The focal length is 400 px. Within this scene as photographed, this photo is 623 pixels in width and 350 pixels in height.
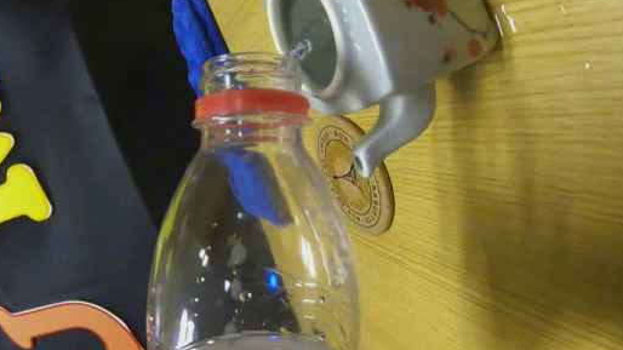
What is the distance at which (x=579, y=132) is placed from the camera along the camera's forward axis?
0.429 ft

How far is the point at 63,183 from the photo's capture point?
519 mm

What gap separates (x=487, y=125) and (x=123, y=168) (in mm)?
536

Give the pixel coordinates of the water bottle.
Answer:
[253, 305]

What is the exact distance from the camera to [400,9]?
118 millimetres

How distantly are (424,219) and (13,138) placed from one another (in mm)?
593

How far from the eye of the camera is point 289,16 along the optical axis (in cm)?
16.0

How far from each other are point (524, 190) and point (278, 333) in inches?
6.00

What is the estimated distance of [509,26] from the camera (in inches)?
5.51

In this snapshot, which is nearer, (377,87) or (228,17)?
(377,87)

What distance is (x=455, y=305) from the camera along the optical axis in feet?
0.880

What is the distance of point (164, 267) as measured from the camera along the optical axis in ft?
0.275

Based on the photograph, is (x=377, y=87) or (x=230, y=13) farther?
(x=230, y=13)

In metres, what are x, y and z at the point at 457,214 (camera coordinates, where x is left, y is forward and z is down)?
(-0.093, 0.230, 0.027)

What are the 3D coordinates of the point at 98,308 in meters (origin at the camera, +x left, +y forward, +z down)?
(0.380, 0.577, 0.272)

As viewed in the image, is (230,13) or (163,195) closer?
(230,13)

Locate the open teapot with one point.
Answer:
(378, 21)

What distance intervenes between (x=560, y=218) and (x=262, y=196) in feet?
0.491

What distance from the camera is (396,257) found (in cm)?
33.5
